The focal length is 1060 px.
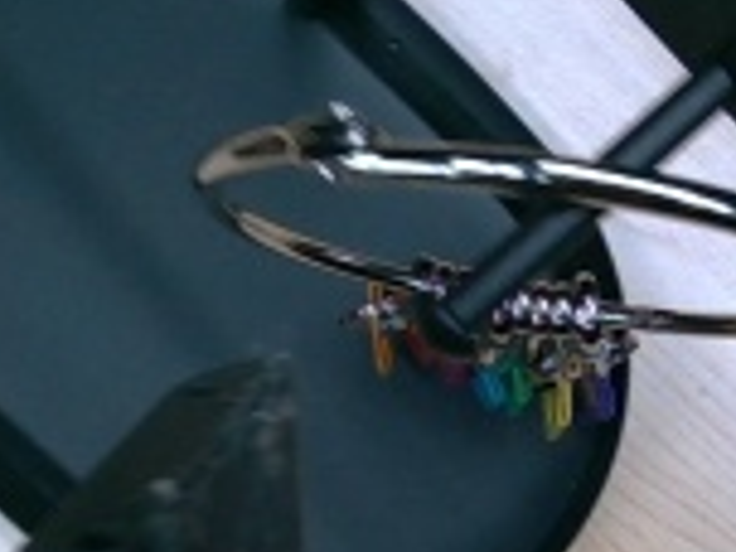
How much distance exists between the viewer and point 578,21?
0.298 metres

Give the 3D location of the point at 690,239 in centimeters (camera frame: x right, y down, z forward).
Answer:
(9.1, -1.1, 29.1)

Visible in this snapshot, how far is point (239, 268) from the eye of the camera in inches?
11.48

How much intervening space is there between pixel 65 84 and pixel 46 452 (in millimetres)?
97

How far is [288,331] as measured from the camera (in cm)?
28.9

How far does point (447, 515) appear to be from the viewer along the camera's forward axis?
281 mm

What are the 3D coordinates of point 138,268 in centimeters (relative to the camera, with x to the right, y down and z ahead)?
(-5.9, -0.1, 29.3)

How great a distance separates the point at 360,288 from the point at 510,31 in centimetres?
8.3

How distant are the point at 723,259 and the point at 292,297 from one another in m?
0.121

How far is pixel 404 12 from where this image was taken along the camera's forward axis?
0.967 ft

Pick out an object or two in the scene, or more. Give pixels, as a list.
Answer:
- silver bangle (680,191)

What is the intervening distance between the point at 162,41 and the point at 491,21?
0.290 ft

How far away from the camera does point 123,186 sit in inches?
11.65

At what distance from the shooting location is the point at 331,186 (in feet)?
0.963

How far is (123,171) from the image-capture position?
0.296m
